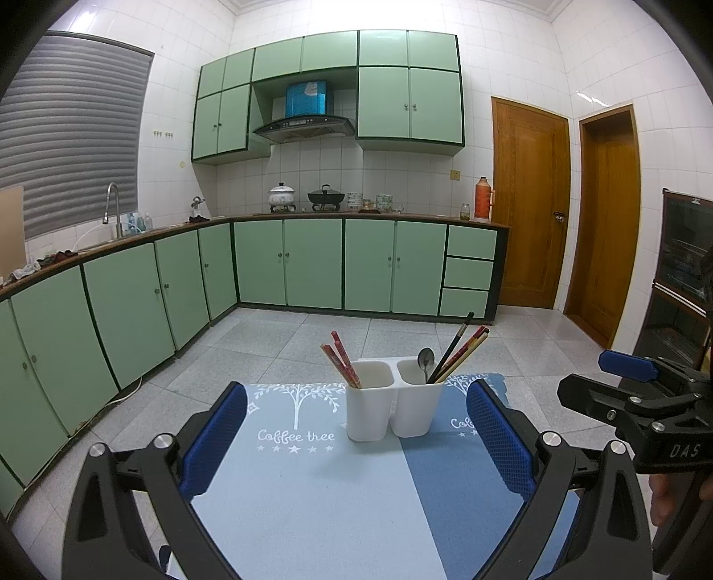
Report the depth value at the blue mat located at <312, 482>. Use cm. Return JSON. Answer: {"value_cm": 33.2}
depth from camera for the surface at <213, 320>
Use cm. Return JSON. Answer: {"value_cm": 187.5}
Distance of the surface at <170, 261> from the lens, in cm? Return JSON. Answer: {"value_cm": 134.7}
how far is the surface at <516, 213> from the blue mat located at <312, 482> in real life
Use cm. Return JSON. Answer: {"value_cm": 261.0}
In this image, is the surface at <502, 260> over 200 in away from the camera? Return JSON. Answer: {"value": false}
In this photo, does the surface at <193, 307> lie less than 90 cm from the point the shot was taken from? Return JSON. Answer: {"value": false}
